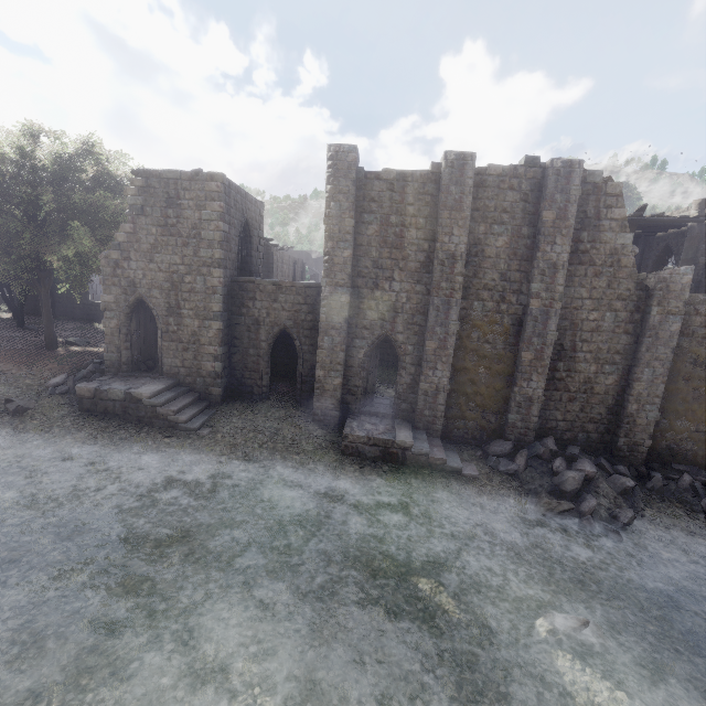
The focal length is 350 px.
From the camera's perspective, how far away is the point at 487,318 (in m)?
16.1

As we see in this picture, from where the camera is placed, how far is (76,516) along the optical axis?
1102 centimetres

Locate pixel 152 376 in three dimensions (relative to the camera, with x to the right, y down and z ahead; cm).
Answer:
(-1002, 119, 1767)

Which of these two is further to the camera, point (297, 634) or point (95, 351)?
point (95, 351)

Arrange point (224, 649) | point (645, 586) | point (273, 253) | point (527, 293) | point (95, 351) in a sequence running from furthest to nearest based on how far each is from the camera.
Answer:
point (273, 253)
point (95, 351)
point (527, 293)
point (645, 586)
point (224, 649)

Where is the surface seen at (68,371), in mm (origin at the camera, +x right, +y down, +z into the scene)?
(-15038, 964, 18688)

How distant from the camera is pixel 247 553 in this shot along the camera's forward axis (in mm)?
10547

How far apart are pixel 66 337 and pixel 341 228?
21670 mm

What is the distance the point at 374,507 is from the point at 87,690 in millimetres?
8563

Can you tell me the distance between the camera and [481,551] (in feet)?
38.6

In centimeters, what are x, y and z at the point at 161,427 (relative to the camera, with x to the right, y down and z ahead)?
(-851, 331, 1570)

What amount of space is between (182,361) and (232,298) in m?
3.97

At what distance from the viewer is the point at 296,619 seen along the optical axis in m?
8.79

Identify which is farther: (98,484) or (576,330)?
(576,330)

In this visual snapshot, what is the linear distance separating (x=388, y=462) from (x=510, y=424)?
6.07 metres

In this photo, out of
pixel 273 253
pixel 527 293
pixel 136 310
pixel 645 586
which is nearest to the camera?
pixel 645 586

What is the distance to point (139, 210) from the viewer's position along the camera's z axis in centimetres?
1627

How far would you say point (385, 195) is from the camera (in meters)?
15.6

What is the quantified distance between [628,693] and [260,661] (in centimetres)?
842

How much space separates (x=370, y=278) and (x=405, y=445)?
7636mm

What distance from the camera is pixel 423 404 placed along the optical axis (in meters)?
16.7

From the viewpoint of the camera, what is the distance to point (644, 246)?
23062mm

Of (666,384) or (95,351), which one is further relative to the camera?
(95,351)
